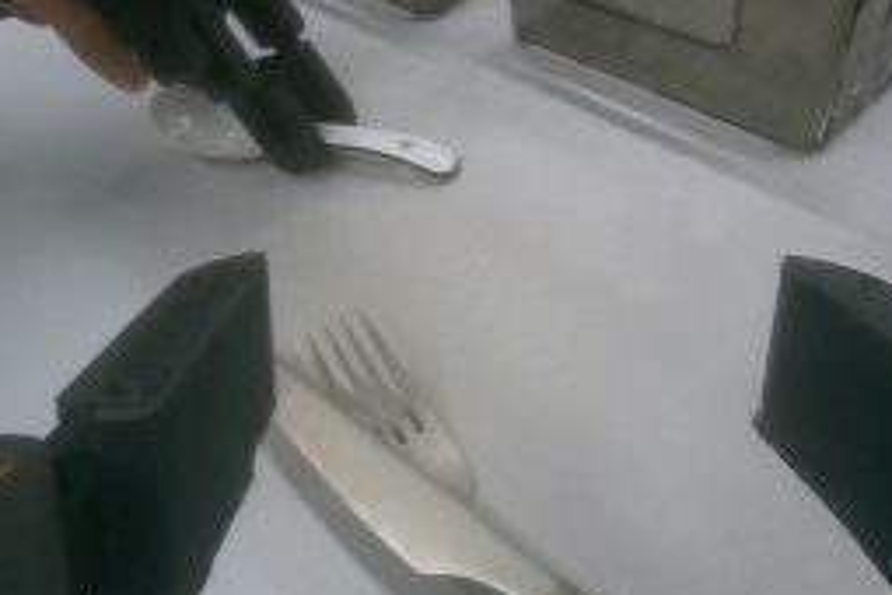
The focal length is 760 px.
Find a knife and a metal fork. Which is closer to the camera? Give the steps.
Knife: pixel (421, 519), depth ≈ 18.2 cm
Metal fork: pixel (376, 390), depth ≈ 22.5 cm
Comparison: 18.2 < 22.5
Closer to the camera: knife
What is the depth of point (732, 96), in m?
0.274
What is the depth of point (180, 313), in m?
0.082
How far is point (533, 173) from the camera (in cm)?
28.5
